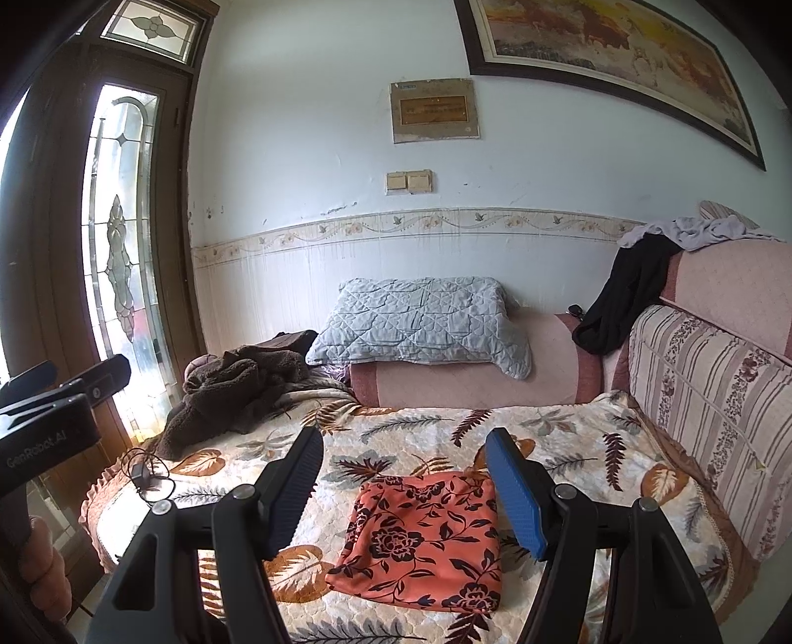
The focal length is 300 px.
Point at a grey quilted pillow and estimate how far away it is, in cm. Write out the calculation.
Position in the image: (427, 320)
Opposite edges: (329, 316), (519, 329)
Size in pixels = sqrt((519 - 329)^2 + (329 - 316)^2) = 190 px
Real size ≈ 58.0 cm
Depth = focal length * real size / size in pixels = 300 * 58.0 / 190 = 91.6 cm
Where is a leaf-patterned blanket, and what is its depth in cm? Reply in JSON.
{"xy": [598, 446], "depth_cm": 60.5}
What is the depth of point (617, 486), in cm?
47.1
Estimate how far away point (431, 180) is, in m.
0.996
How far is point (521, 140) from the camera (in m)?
0.881
